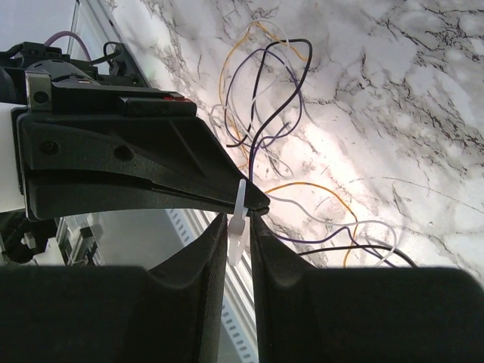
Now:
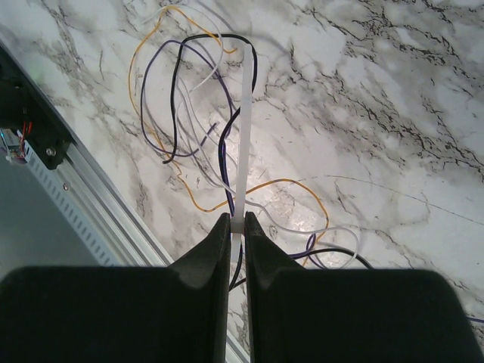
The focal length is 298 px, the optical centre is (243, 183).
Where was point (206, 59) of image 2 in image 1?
[285, 64]
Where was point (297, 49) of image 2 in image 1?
[368, 57]
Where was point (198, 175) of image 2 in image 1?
[268, 166]
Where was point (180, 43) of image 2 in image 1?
[264, 50]
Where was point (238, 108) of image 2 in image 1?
[309, 109]
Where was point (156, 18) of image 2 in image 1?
[247, 28]
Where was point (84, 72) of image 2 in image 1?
[185, 72]
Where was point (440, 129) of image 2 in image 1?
out of view
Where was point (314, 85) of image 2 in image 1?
[382, 91]
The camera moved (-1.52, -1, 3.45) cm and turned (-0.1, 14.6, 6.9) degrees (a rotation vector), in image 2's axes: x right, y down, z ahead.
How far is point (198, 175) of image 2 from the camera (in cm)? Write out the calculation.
Same point in image 1: (268, 166)
Lens distortion: small
Without the rotation = (268, 166) rotated by (0.1, -14.6, -6.9) degrees = (189, 167)
Shift in x = 189 - 198 = -9 px, too small to triangulate
Estimated depth ~ 29.8 cm
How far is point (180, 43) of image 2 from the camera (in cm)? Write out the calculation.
Same point in image 1: (264, 50)
Lens distortion: small
Without the rotation = (264, 50) rotated by (0.1, -14.6, -6.9) degrees = (171, 50)
Shift in x = 171 - 180 = -9 px, too small to triangulate
Estimated depth ~ 27.2 cm
